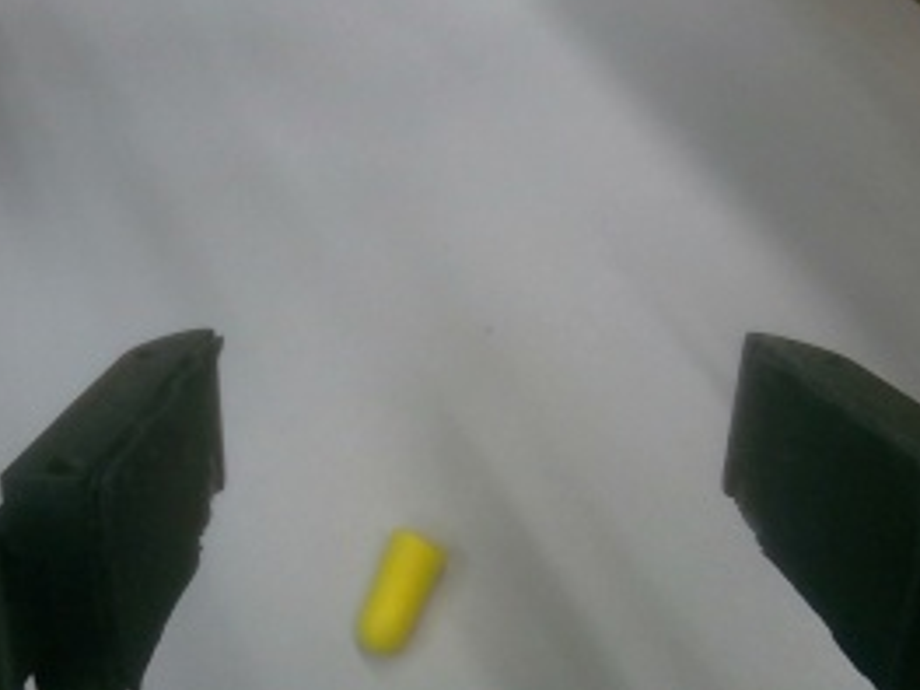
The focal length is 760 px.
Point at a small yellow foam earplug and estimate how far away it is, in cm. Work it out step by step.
Pixel: (400, 590)
Edge pixels: (370, 653), (425, 536)
Size in the image = sqrt((425 - 370)^2 + (653 - 536)^2) = 129 px
Real size: about 2.5 cm
Depth = focal length * real size / size in the image = 760 * 2.5 / 129 = 14.7 cm
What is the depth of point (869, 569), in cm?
7.4
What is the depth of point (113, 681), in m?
0.068
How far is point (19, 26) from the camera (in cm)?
24.9
